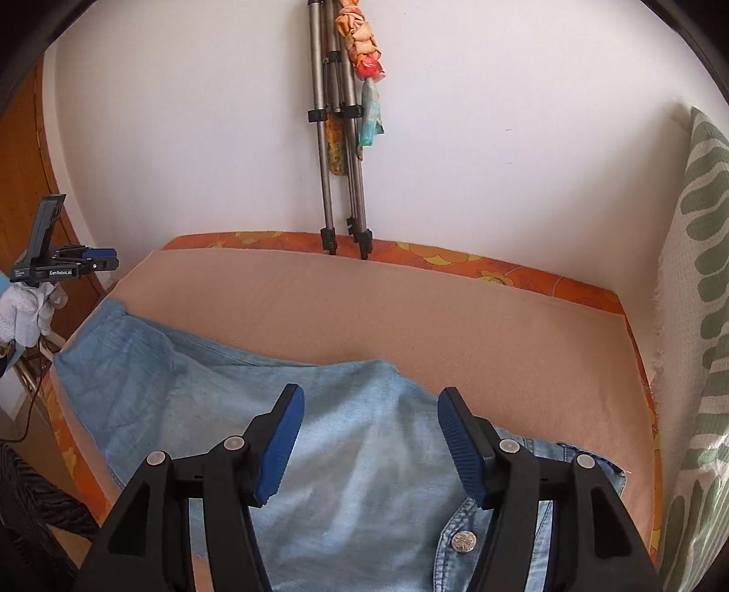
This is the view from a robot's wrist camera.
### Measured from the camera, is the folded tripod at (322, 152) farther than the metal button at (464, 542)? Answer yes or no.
Yes.

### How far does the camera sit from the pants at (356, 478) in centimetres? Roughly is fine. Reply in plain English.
In camera coordinates, the pants at (356, 478) has a depth of 21 cm.

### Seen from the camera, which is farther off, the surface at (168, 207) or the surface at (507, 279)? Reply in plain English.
Between the surface at (168, 207) and the surface at (507, 279), the object deeper in the scene is the surface at (168, 207).

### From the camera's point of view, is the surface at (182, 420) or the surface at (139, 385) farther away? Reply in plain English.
Depth comparison of the surface at (139, 385) and the surface at (182, 420): the farther is the surface at (139, 385).

